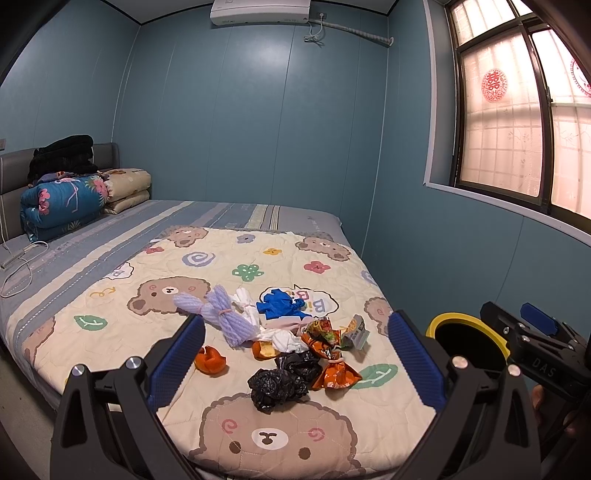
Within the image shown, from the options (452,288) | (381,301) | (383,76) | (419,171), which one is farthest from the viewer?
(383,76)

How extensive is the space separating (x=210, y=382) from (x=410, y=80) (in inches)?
71.95

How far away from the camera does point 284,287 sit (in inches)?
24.83

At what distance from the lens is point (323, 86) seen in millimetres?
1528

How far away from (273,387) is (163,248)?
711 mm

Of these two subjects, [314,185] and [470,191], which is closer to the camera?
[470,191]

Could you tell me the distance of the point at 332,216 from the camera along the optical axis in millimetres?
1802

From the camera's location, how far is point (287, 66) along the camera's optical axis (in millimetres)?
1468

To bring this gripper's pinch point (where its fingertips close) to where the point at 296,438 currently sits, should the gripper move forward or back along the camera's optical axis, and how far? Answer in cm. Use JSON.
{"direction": "forward", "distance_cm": 9.4}

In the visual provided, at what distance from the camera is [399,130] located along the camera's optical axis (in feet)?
4.357

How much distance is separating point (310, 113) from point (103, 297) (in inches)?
72.66

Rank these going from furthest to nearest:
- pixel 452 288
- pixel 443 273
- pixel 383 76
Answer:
pixel 383 76 > pixel 443 273 > pixel 452 288

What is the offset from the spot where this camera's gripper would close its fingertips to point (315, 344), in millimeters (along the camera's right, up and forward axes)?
(34, -122, 227)

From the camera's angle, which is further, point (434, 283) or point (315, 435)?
point (434, 283)

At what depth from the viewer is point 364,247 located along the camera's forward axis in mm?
1997

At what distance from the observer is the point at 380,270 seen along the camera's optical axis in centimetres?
156.6

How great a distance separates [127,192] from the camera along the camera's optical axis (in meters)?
1.431

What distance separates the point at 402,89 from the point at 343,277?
1.512 meters

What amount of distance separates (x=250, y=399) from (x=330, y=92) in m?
2.030

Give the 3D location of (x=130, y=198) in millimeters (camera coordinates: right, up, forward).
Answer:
(-1366, 432, 1482)

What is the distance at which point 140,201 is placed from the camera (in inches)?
65.26

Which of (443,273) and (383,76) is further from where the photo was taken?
(383,76)

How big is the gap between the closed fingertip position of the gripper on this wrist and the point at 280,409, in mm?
245

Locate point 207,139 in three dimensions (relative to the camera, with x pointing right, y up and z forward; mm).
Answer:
(-768, 975, 1709)

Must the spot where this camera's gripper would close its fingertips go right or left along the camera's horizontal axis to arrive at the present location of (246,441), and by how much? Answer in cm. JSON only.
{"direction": "left", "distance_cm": 6.3}

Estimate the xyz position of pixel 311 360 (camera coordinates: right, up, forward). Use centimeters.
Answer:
(2.6, -17.5, 33.2)

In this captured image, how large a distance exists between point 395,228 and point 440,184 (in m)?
0.446
